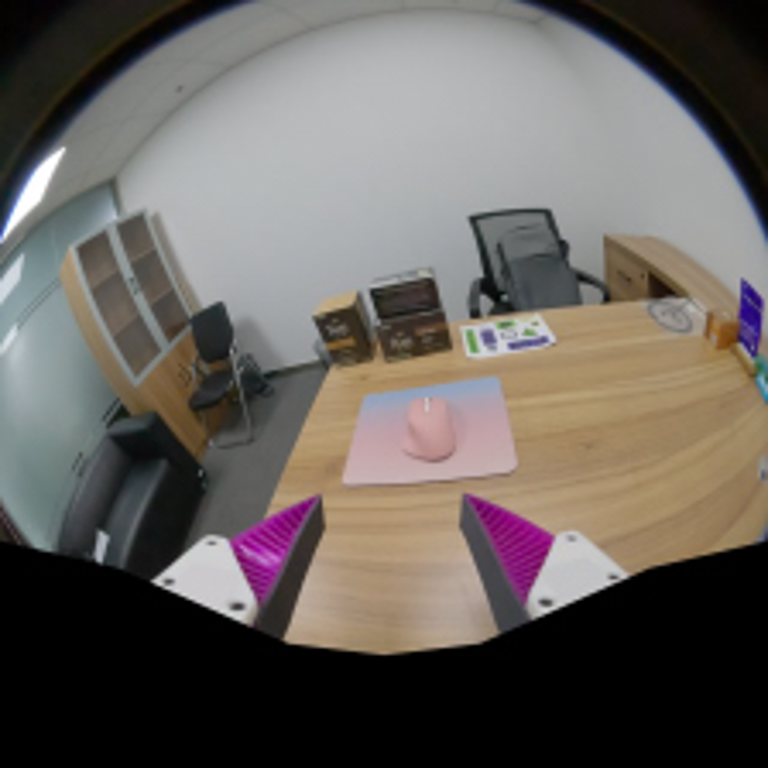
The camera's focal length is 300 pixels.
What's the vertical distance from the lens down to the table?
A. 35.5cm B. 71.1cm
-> A. 35.5cm
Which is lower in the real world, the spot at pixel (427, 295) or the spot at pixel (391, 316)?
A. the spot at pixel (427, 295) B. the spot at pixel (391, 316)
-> B. the spot at pixel (391, 316)
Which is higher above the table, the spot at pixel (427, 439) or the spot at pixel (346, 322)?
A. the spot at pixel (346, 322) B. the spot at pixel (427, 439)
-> A. the spot at pixel (346, 322)
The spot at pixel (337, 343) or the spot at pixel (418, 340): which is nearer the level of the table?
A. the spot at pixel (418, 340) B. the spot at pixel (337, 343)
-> A. the spot at pixel (418, 340)
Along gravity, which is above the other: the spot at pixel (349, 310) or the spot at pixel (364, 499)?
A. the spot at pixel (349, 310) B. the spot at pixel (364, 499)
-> A. the spot at pixel (349, 310)
